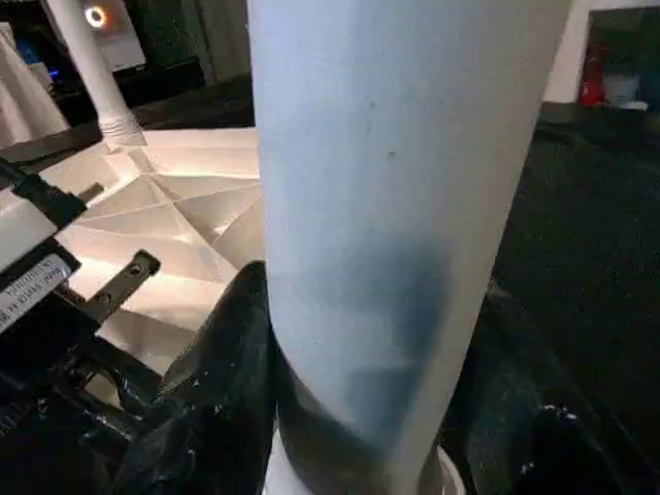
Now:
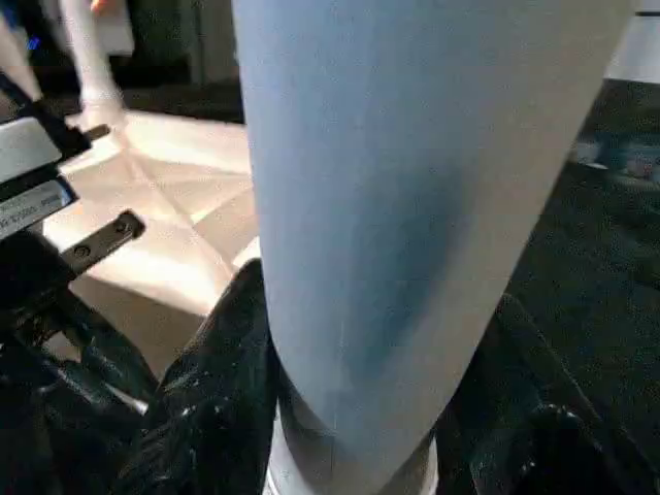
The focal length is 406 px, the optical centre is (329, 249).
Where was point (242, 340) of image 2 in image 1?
on the gripper
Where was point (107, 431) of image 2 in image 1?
hidden
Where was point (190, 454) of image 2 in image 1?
on the gripper
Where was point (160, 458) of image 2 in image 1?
on the gripper
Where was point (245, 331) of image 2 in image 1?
on the gripper
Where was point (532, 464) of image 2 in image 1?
on the gripper
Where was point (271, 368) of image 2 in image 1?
on the gripper
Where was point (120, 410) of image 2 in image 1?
hidden
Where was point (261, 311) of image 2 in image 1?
on the gripper
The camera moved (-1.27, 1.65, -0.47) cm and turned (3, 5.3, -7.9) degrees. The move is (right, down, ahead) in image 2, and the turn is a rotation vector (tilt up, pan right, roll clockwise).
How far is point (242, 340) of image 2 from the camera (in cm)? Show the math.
Same point in image 1: it moves with the camera, so can't triangulate
Estimated depth ≈ 6.7 cm
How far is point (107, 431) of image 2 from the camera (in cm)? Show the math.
Same point in image 1: hidden, so can't triangulate
Estimated depth ≈ 17.6 cm
